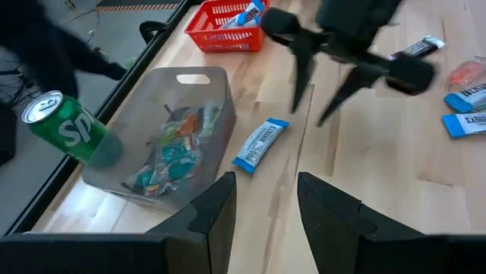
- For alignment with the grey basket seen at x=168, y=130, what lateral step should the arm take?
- Left 5.2 in
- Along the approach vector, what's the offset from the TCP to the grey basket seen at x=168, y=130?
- Roughly 10.5 in
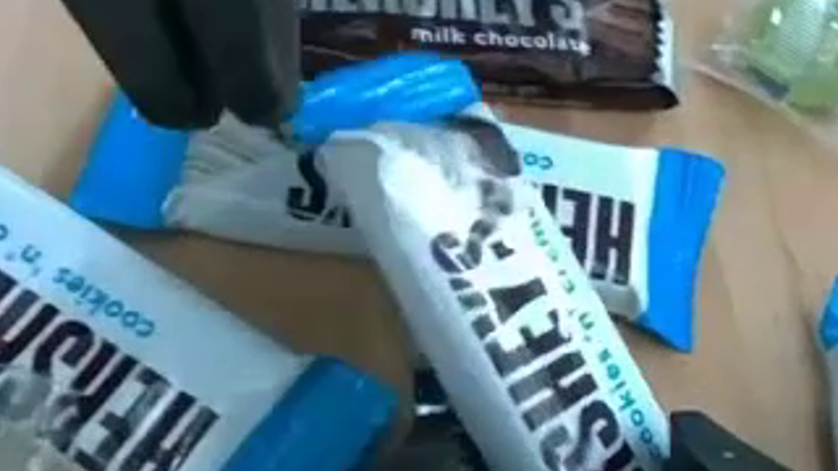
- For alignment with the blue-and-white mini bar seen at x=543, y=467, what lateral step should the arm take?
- Left 0.2 in
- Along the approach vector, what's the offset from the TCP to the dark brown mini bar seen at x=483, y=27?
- Roughly 2.1 in
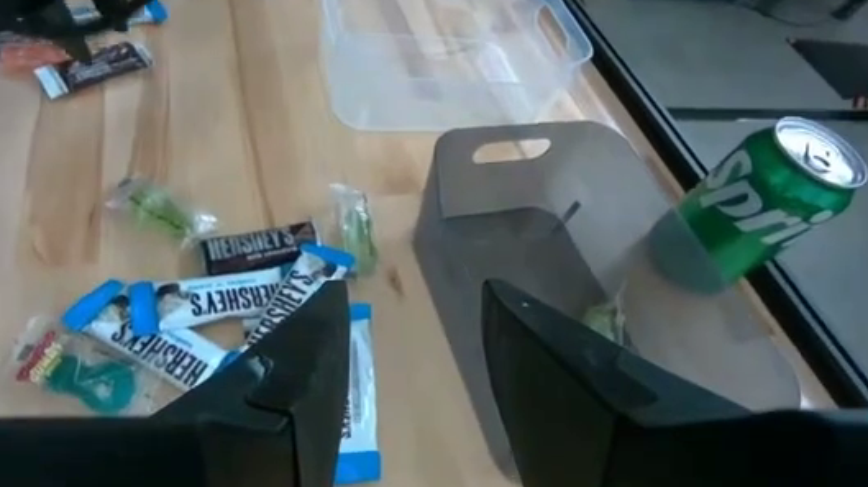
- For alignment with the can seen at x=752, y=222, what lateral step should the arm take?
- Right 8.5 in
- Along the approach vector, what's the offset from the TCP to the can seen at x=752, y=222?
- Roughly 7.9 in
